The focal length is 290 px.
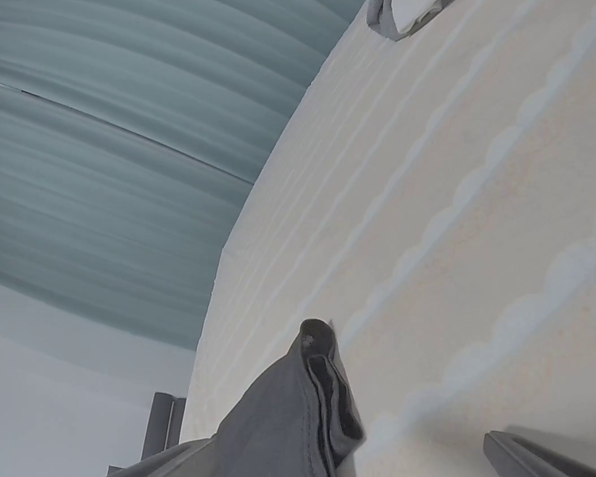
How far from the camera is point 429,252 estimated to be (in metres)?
0.151

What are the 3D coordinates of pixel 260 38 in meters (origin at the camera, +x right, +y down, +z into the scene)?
(-0.205, -0.980, 1.339)

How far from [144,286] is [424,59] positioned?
2238 millimetres

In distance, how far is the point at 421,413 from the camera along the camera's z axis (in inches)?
4.21

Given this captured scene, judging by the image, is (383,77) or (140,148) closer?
(383,77)

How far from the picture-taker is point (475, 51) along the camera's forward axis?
0.188 m

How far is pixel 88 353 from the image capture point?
77.36 inches

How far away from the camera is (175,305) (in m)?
2.154

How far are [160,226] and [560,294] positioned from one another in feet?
6.545

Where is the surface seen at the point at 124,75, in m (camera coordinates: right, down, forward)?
(-0.904, -0.863, 1.371)

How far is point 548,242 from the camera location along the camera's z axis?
89 millimetres

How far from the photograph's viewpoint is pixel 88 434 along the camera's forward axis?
172.8 centimetres

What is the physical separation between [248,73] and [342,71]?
96.6cm

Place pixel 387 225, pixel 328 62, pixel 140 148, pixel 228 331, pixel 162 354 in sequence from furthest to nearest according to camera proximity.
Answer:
1. pixel 162 354
2. pixel 140 148
3. pixel 328 62
4. pixel 228 331
5. pixel 387 225

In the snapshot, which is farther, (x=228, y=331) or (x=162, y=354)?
(x=162, y=354)

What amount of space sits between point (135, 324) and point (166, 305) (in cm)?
39.7

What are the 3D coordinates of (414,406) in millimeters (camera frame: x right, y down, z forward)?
(53, 76, 113)

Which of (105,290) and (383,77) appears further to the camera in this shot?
(105,290)

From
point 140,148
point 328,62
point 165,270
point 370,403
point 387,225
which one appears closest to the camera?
point 370,403

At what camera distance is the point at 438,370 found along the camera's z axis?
0.364ft

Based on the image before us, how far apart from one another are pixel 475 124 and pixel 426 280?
10.3cm

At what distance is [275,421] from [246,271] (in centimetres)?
43.3

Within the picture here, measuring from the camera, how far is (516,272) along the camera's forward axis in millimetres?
97
